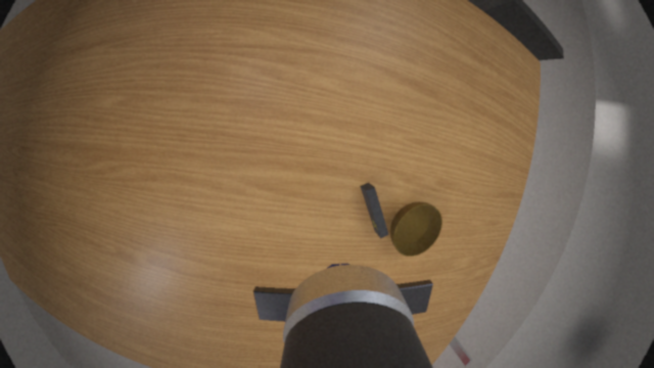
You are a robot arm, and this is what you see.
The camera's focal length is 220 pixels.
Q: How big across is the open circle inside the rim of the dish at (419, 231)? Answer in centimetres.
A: about 6.6 centimeters
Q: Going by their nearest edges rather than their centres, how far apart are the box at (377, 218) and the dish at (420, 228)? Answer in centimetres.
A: about 0.5 centimeters
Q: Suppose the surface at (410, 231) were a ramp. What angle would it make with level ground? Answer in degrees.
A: about 0°
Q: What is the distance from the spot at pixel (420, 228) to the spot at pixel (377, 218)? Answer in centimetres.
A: about 8.0 centimeters
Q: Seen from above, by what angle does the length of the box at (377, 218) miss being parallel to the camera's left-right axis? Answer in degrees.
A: about 69°
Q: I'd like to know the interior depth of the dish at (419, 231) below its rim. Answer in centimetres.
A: about 2.0 centimeters
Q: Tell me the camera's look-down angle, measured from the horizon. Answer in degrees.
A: about 71°
